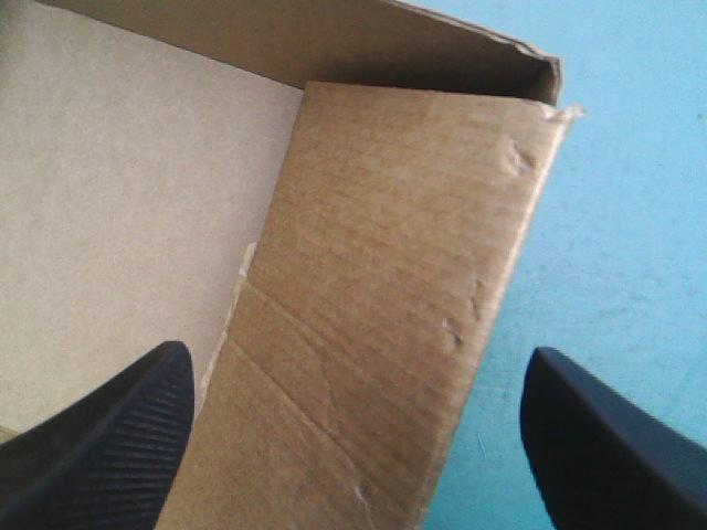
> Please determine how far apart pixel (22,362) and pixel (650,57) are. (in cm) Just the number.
28.7
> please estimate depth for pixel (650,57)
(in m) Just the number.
0.215
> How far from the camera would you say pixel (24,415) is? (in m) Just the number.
0.238
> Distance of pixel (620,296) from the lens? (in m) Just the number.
0.220
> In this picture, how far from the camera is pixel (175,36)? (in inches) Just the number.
8.3
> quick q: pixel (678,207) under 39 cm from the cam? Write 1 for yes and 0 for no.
1
